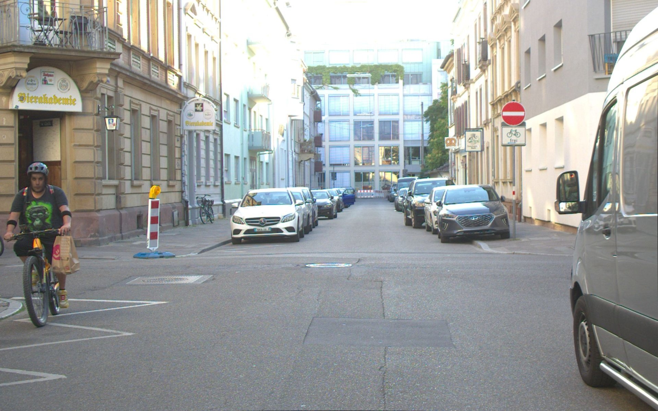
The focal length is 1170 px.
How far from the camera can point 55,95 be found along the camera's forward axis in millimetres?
26819

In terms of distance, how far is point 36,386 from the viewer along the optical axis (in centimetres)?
866

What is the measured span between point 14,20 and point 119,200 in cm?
556

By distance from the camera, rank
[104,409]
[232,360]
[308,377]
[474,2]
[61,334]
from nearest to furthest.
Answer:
[104,409]
[308,377]
[232,360]
[61,334]
[474,2]

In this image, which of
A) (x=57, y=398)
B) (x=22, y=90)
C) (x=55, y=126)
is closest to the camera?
(x=57, y=398)

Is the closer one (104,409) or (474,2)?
(104,409)

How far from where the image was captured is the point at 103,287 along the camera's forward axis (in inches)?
667

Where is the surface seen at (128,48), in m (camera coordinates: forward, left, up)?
(30.45, 5.16, 3.94)

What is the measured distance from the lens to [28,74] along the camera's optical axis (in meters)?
25.7

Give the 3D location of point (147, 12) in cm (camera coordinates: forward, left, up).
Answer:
(3383, 517, 540)

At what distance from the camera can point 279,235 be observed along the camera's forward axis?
30965mm

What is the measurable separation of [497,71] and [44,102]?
2913cm

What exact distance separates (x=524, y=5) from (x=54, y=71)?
780 inches

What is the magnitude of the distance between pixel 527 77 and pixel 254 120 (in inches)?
881

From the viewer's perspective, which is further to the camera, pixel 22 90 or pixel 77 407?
pixel 22 90

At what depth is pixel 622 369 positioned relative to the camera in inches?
326

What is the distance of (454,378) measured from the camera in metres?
9.00

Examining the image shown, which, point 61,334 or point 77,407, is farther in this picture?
point 61,334

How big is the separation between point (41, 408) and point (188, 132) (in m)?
32.9

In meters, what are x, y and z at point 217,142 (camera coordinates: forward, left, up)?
(47.76, 4.47, 2.36)

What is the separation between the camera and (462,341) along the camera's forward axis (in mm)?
11074

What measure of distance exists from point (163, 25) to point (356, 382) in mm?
29191

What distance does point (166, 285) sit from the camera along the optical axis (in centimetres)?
1690
